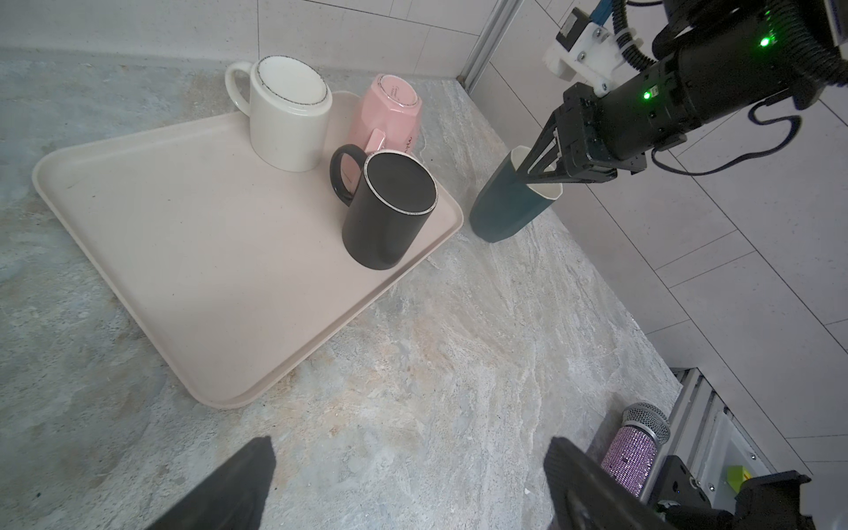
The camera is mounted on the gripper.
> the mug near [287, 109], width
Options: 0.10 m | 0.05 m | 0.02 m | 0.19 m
0.10 m
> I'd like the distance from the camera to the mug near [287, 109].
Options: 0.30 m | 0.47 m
0.30 m
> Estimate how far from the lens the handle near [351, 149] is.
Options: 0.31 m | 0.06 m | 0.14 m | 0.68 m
0.31 m
